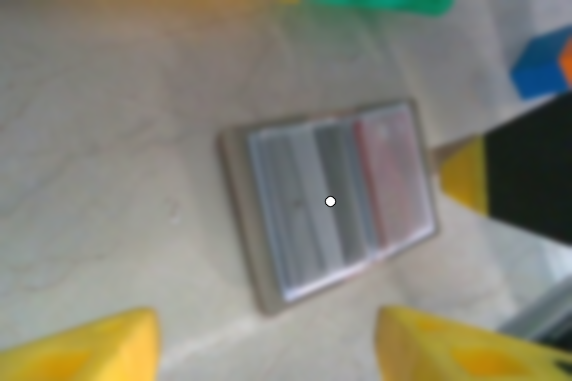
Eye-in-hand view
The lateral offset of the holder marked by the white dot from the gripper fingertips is 4 centimeters to the right.
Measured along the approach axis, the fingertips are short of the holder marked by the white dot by 13 centimeters.
